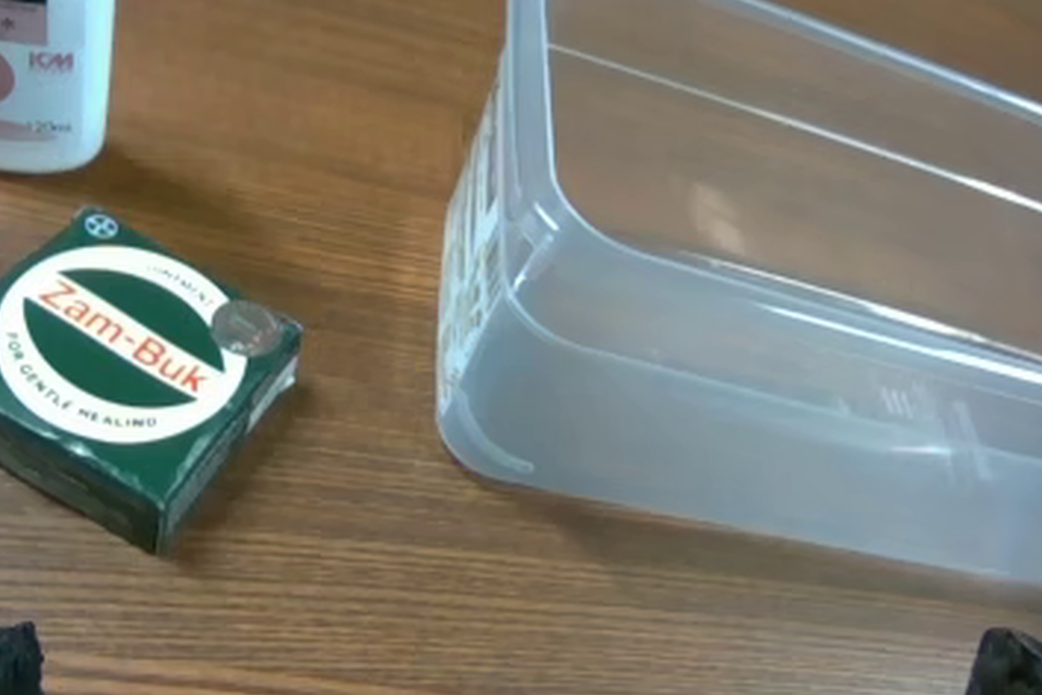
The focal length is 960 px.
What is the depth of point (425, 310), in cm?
29.8
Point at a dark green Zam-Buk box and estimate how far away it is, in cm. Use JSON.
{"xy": [107, 375], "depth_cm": 21.6}
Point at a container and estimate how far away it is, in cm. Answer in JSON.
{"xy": [1002, 293], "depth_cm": 38.2}
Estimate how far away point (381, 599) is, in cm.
23.4
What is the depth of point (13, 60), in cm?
24.2
